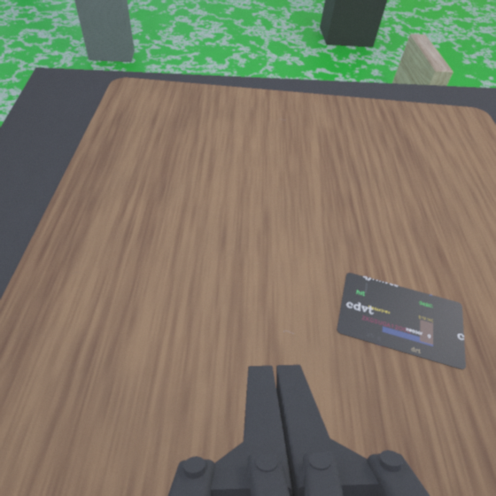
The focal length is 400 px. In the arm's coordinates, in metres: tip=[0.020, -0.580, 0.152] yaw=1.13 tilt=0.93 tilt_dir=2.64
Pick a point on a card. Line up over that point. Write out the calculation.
Card: pixel (403, 320)
Where the gripper would land if lowered straight down: (248, 465)
Offset right in the image ~ 0.113 m
Offset up in the image ~ 0.090 m
Image right, in the arm's axes = (cos(yaw), sin(yaw)) = (cos(1.13), sin(1.13)) = (0.427, 0.904)
Image up, in the arm's axes = (-sin(yaw), cos(yaw)) = (-0.904, 0.427)
Move = offset right * image right + offset up * image up = 0.113 * (0.427, 0.904) + 0.090 * (-0.904, 0.427) = (-0.033, 0.141) m
Target = tip + move = (0.020, -0.580) + (-0.033, 0.141) = (-0.013, -0.439) m
Length of the move = sqrt((-0.033)**2 + 0.141**2) = 0.145 m
Already lined up (within 0.02 m)? 0.145 >= 0.02, so no
